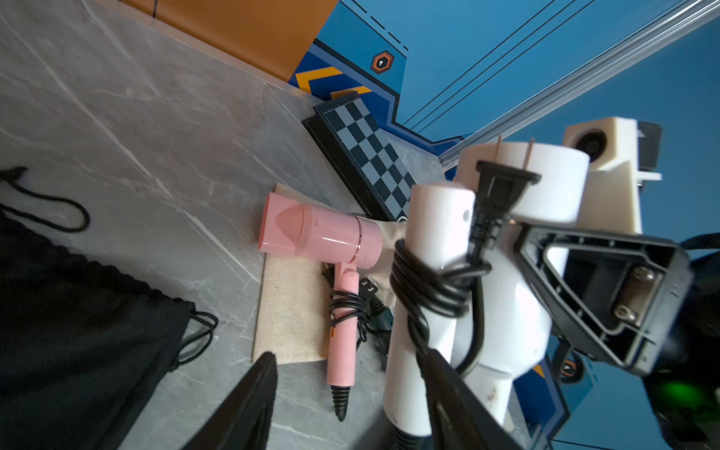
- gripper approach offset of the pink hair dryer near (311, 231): 196 mm
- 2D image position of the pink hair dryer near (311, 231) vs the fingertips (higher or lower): higher
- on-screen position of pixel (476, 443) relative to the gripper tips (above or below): below
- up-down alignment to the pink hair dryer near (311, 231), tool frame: 56 mm down
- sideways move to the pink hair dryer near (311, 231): 48 mm to the left
